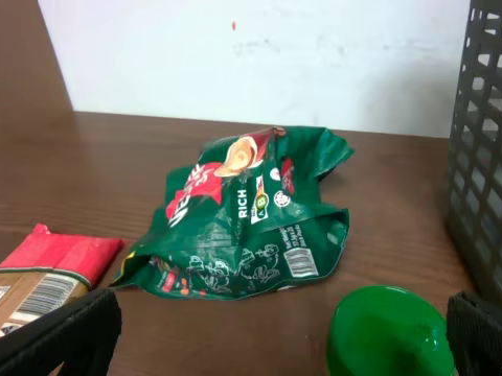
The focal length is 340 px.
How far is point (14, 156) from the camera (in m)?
0.533
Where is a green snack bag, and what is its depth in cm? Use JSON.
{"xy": [244, 239], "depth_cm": 27.2}
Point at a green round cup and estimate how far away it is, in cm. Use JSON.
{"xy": [388, 341], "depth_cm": 18.0}
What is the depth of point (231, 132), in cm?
60.8
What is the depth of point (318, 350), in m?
0.261
